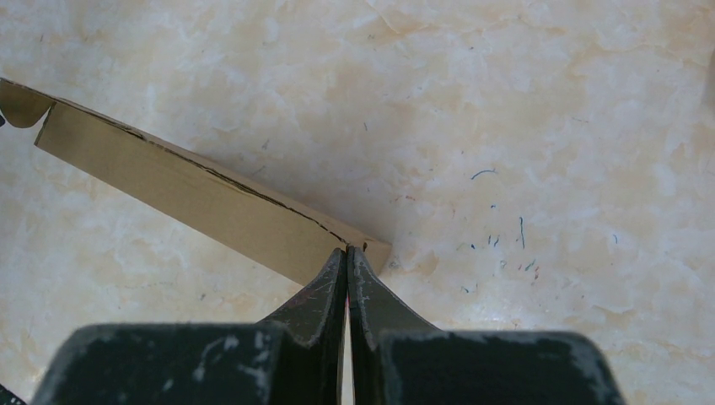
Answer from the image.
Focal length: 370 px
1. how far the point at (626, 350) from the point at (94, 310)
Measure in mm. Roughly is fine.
445 millimeters
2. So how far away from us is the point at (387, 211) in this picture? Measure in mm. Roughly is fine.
301 millimeters
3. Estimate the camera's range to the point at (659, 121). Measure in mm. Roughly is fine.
275 millimeters
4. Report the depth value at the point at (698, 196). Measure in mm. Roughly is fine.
264 millimeters
